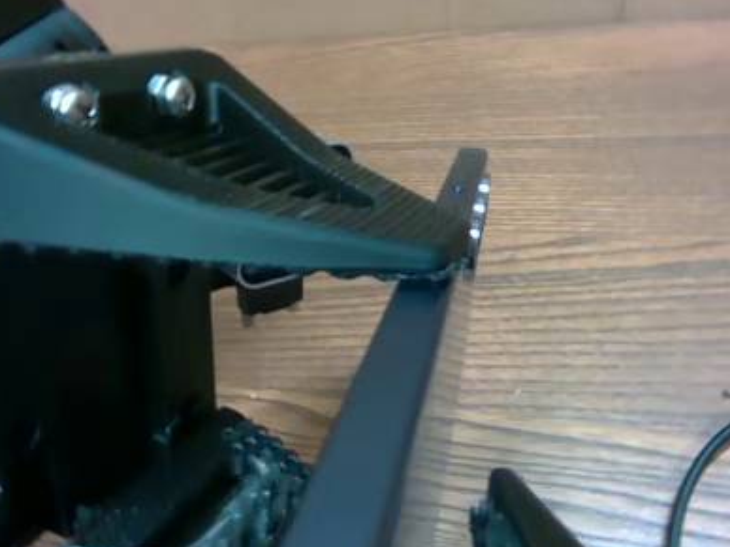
Calculate the distance from the point at (491, 160) to the point at (672, 508). Report lengths in centimetres. Digits only.

24.4

depth of the point at (396, 29)
Report lengths in centimetres. Digits only.

55.0

From where the camera sits, does the point at (490, 141) lie nearer than the point at (672, 508)?

No

From where the camera stands, is the point at (491, 160) or the point at (682, 290) closer?

point at (682, 290)

Pick the nearer of the point at (452, 31) and the point at (66, 173).

point at (66, 173)

